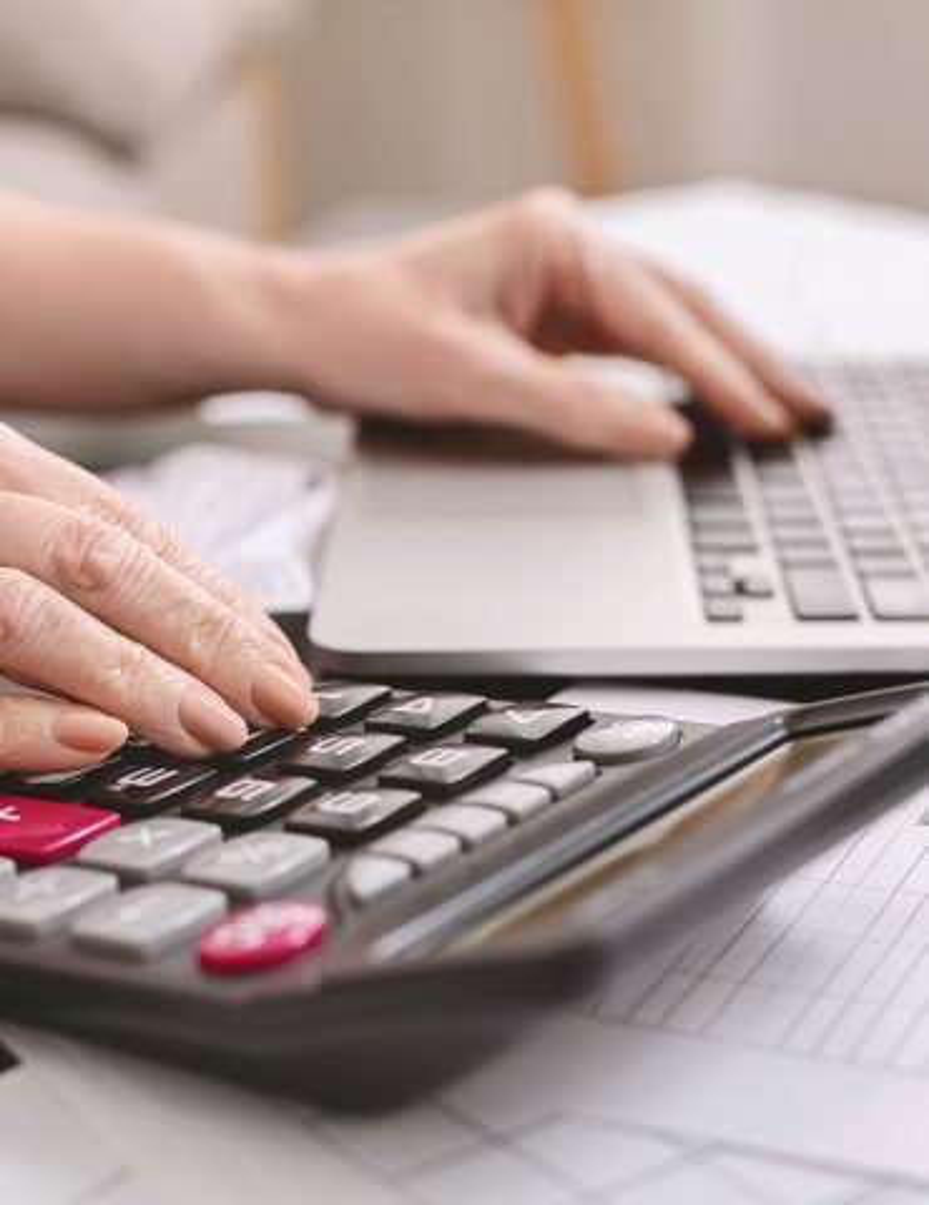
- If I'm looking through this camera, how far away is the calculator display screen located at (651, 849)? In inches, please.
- ~13.5 inches
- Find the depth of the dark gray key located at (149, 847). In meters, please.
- ~0.353 meters
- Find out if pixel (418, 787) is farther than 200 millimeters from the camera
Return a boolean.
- True
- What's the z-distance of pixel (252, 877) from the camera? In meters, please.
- ~0.343 meters
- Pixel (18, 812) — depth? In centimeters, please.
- ~36.9 centimeters
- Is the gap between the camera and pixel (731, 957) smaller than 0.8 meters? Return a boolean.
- True
